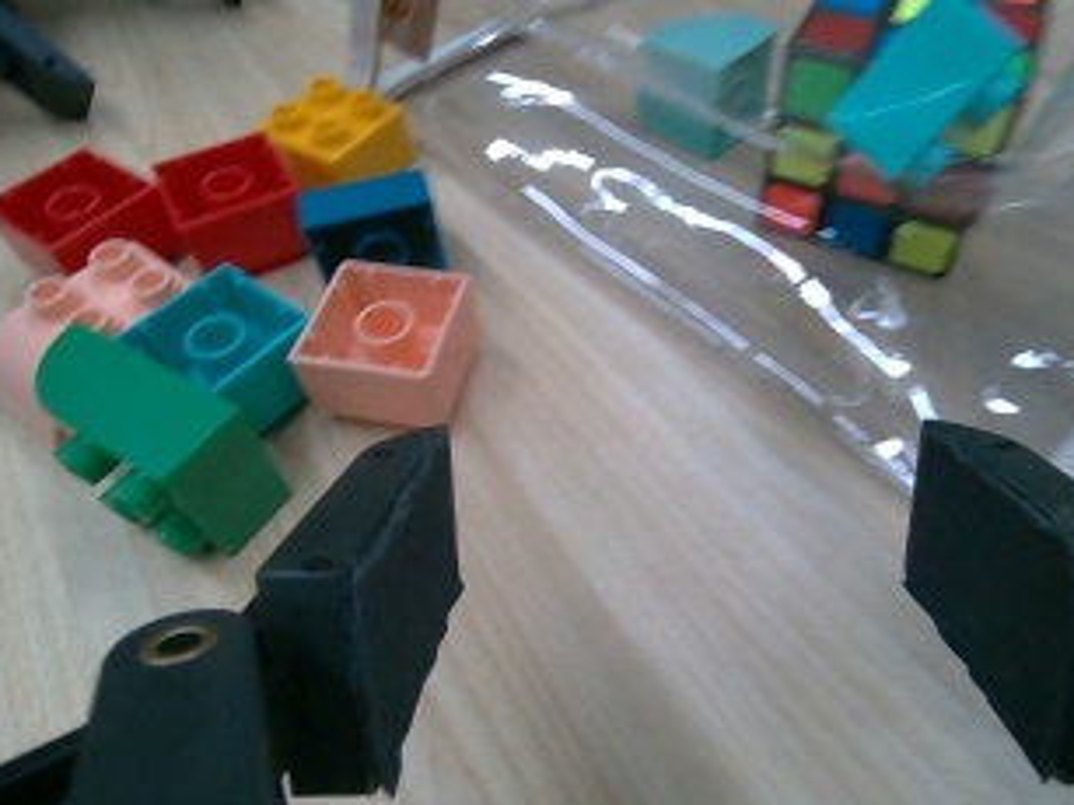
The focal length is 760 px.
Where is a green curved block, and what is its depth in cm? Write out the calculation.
Position in the image: (204, 491)
Endpoints: (113, 504), (193, 385)
Size in pixels = sqrt((193 - 113)^2 + (504 - 385)^2) = 143 px
Real size: about 2.6 cm
Distance = focal length * real size / size in pixels = 760 * 2.6 / 143 = 13.8 cm
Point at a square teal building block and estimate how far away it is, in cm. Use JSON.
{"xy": [708, 50], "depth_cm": 22.3}
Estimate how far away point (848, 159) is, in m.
0.194
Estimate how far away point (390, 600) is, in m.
0.073
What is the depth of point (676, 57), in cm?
22.4
